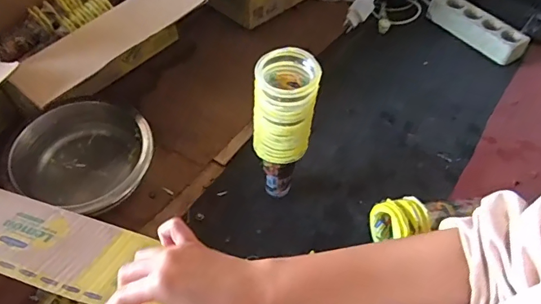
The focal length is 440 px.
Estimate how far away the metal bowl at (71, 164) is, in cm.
69.6
